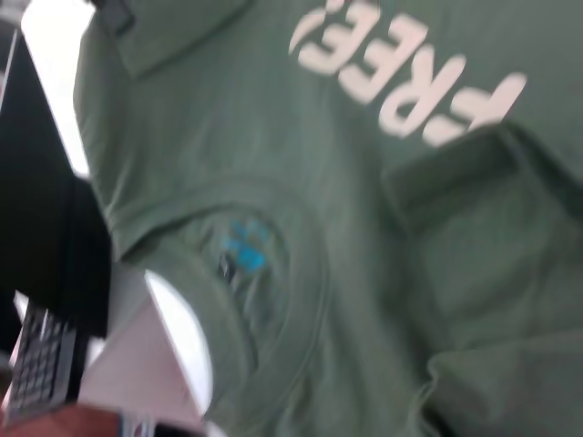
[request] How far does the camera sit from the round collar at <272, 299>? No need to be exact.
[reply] 12 inches
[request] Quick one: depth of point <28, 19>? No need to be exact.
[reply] 30 inches
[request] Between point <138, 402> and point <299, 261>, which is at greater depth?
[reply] point <138, 402>
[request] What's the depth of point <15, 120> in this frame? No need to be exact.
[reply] 28 inches
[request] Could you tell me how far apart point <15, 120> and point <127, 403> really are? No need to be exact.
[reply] 16 inches
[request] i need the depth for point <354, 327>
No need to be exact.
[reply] 10 inches
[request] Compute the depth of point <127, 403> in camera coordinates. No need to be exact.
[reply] 29 inches
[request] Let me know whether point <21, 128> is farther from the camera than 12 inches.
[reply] yes
